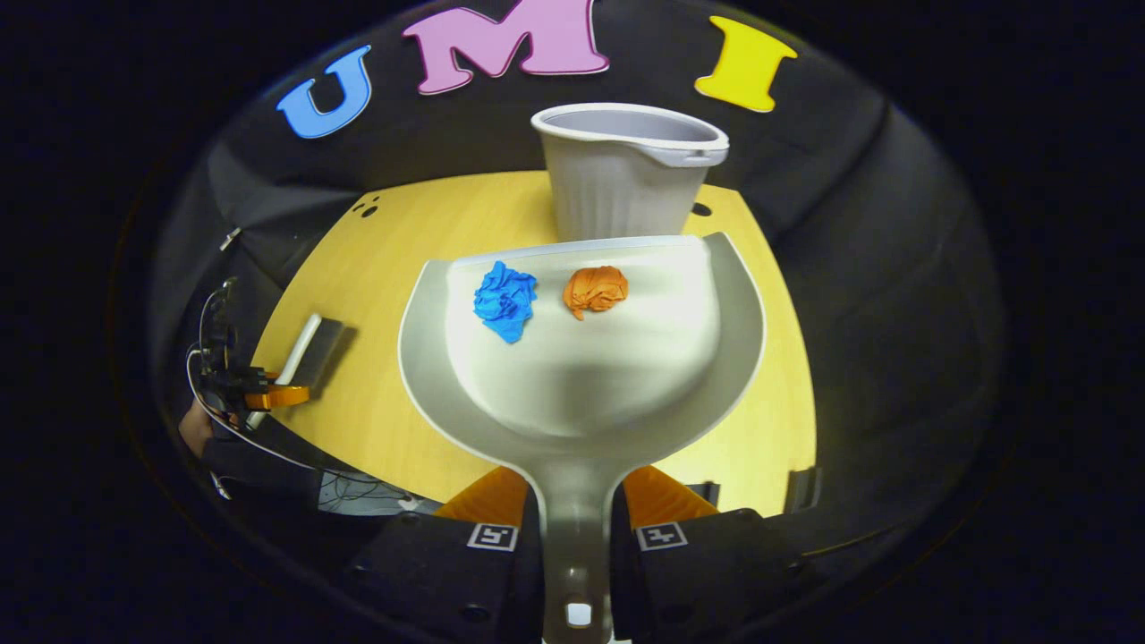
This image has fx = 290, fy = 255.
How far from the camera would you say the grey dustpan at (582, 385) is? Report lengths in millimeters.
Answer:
149 mm.
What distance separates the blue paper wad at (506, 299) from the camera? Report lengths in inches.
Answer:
6.4 in.
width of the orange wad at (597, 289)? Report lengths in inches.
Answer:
1.5 in.
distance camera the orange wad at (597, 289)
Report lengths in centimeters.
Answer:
15.4 cm.
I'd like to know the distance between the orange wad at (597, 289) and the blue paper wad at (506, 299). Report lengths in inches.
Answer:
2.1 in.
